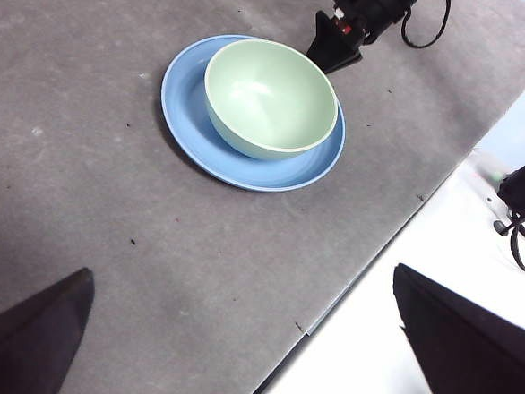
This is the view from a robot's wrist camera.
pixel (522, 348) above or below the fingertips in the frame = below
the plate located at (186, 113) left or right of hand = left
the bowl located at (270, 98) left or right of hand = right
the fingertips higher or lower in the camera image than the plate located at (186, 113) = lower
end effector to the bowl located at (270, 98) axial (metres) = 0.362
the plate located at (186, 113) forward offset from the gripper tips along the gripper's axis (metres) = 0.315
